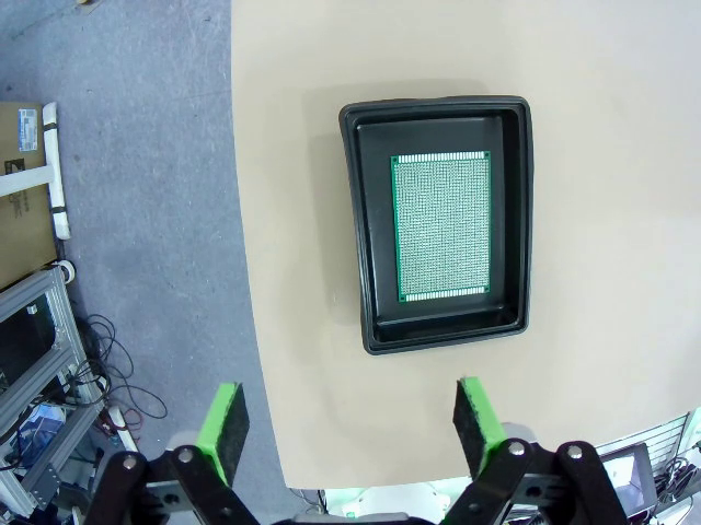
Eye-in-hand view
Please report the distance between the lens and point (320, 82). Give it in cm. 26.8
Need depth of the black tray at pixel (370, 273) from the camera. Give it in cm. 29.9
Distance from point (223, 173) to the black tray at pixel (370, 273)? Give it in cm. 97.3
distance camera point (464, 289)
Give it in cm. 32.4
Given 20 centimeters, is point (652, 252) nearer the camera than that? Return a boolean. false
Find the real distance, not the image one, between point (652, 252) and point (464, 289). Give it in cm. 21.7
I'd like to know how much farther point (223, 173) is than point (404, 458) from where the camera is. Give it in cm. 74.4
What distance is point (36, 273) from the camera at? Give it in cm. 103.0
